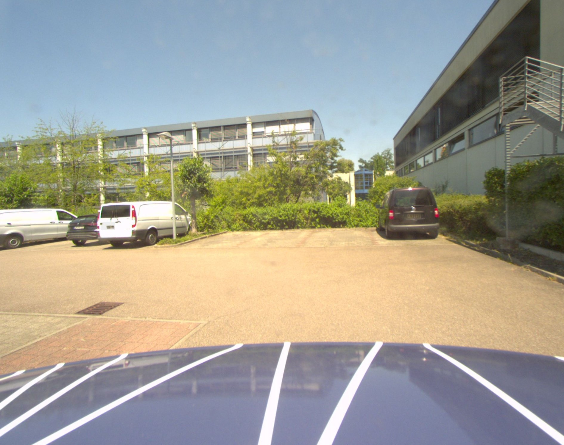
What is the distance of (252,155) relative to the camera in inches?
1043

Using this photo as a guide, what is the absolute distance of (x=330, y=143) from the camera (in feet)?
54.5

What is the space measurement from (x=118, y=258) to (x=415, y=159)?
2450cm

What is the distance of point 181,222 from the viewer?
45.0 feet

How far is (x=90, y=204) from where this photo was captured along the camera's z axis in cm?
2225

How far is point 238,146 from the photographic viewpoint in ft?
88.8

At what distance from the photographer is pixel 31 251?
12764mm

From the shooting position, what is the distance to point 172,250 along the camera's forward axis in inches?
421

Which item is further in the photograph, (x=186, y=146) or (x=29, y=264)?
(x=186, y=146)

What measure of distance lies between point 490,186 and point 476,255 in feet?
6.18

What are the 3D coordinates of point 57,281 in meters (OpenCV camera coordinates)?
(-5.74, 1.50, 7.13)

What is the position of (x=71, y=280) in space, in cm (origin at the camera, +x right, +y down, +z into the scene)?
(-540, 148, 715)

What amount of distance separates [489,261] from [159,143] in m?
29.8

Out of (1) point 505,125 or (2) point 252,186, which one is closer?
(1) point 505,125

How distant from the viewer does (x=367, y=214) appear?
45.4 ft

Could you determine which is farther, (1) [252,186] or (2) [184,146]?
(2) [184,146]

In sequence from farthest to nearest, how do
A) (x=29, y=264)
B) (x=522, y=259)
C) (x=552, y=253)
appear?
(x=29, y=264), (x=522, y=259), (x=552, y=253)

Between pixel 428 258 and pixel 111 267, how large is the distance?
922 cm

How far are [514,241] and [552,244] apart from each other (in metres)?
1.26

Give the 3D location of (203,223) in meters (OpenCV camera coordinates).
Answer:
(-4.59, 0.03, 16.00)

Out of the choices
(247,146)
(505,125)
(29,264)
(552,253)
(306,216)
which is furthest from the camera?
(247,146)

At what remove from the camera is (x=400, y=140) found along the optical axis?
31768mm

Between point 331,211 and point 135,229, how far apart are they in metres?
8.87
